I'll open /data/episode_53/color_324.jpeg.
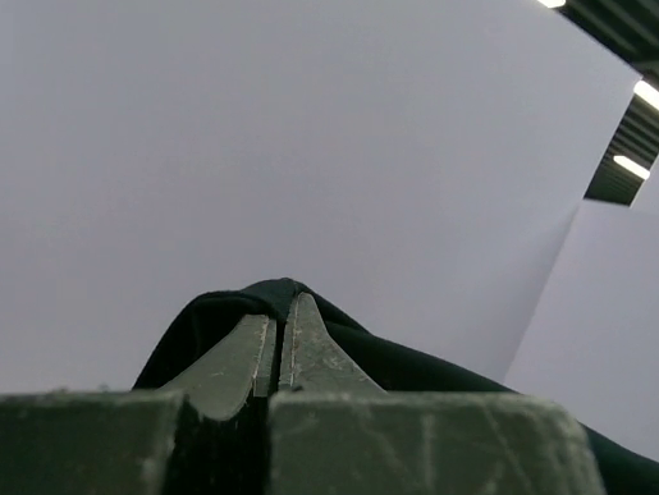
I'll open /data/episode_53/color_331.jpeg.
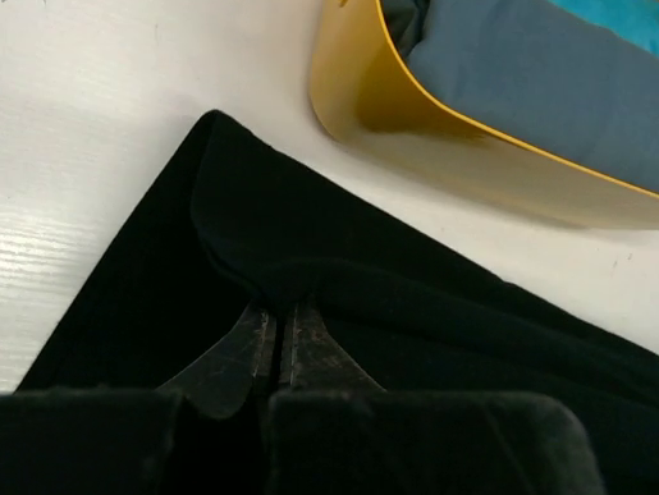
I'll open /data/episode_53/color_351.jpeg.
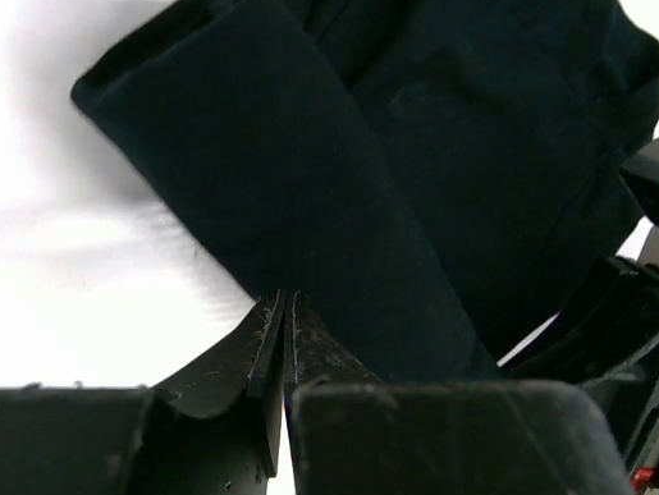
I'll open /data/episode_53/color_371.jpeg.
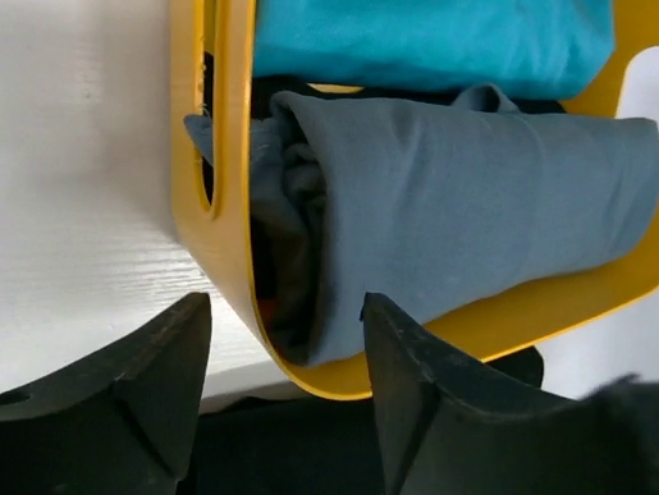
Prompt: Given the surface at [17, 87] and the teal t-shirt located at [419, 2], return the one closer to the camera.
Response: The surface at [17, 87]

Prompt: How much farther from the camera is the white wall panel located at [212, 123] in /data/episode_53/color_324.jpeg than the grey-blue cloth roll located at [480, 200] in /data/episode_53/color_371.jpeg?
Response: 52.7 cm

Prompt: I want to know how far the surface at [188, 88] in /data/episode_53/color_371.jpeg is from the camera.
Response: Approx. 17.4 cm

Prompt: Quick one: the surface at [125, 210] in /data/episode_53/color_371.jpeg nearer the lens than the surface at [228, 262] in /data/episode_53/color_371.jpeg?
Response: Nope

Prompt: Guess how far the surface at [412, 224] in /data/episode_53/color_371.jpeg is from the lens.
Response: Approx. 18.4 cm

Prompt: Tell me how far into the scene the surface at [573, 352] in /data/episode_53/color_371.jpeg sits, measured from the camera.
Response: Approx. 53.3 cm

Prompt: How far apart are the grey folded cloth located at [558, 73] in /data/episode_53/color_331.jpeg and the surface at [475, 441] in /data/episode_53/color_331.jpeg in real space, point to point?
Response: Approx. 25.9 cm

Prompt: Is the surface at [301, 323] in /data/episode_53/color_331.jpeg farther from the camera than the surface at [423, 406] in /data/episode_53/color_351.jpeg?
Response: Yep

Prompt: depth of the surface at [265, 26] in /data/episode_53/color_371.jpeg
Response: Approx. 18.8 cm

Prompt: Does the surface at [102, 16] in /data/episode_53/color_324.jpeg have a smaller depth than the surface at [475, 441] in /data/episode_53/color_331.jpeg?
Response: Nope

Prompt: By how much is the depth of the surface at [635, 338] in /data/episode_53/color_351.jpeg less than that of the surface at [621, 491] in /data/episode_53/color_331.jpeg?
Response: 12.6 cm

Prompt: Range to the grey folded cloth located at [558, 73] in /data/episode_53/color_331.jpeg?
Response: Approx. 24.9 cm

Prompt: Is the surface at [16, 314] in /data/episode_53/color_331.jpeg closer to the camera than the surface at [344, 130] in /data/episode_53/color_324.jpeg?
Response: Yep

